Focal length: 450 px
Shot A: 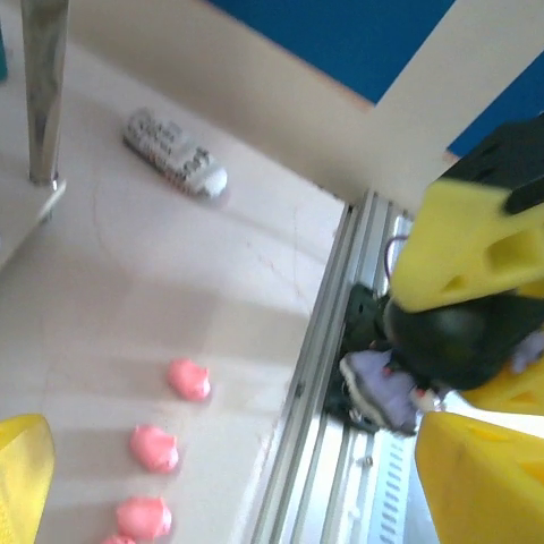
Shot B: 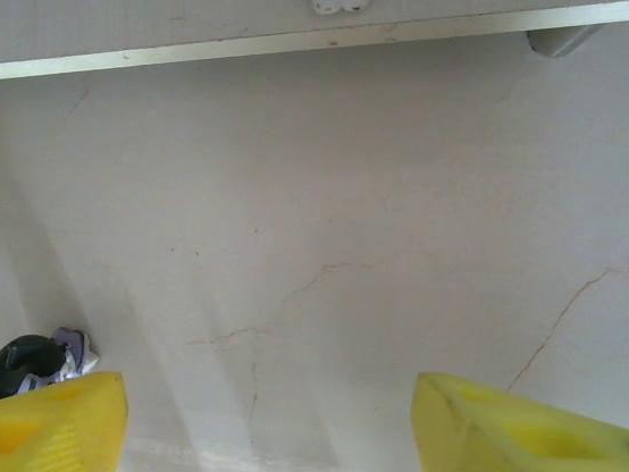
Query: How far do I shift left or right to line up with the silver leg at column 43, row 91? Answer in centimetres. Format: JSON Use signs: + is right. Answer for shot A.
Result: {"right_cm": -15.5}
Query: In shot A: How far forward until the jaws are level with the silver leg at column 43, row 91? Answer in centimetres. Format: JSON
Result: {"estimate_cm": 32.2}
